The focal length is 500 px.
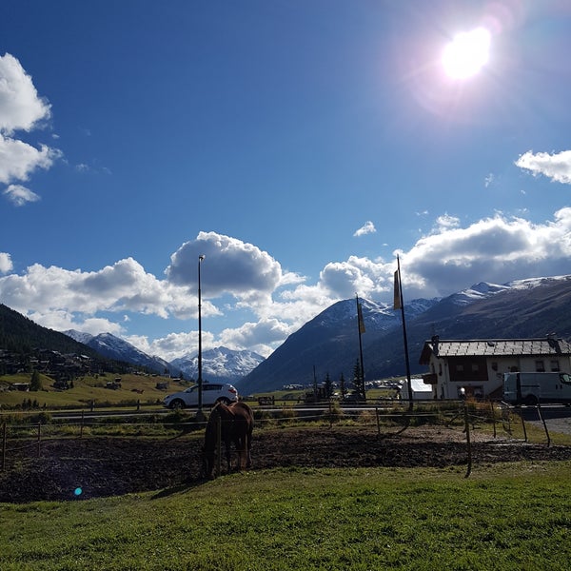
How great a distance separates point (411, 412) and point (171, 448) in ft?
54.2

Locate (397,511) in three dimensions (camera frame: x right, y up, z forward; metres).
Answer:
(2.05, -4.14, 9.11)

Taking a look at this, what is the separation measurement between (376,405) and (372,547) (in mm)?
29359

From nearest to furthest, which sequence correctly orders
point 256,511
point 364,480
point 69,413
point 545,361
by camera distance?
point 256,511, point 364,480, point 69,413, point 545,361

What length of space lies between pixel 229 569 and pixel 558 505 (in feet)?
19.4

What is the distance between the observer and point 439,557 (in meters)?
7.02

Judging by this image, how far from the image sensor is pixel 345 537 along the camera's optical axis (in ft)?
26.2

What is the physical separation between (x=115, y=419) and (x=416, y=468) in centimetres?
2267

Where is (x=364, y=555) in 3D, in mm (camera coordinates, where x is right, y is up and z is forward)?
(1157, -3928, 7238)

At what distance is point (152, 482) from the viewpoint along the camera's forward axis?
46.8ft

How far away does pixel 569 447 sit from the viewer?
704 inches

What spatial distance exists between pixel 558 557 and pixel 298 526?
3972mm

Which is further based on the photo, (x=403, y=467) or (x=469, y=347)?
(x=469, y=347)

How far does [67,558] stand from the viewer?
789 centimetres

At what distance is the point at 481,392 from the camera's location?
54094 millimetres

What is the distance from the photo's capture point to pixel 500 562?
22.3ft

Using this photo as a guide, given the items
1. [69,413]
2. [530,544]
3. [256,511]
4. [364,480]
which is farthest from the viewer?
[69,413]

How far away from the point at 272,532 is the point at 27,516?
6.40m

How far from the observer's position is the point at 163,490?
13.0 meters

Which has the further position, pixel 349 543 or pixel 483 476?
pixel 483 476

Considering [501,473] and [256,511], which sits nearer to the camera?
[256,511]

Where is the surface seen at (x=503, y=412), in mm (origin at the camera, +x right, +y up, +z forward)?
(12329, -7172, 28062)

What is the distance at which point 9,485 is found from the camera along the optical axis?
1446 cm
